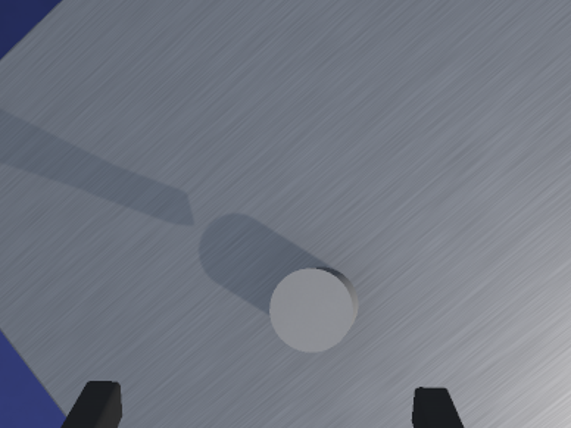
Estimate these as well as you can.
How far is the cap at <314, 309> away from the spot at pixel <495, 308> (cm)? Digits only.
7.5
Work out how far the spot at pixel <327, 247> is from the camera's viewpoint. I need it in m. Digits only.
0.262
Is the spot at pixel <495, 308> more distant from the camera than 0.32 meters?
no
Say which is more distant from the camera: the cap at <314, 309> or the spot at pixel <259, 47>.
spot at pixel <259, 47>
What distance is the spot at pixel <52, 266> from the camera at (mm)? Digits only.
283
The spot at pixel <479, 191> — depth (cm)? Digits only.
25.3
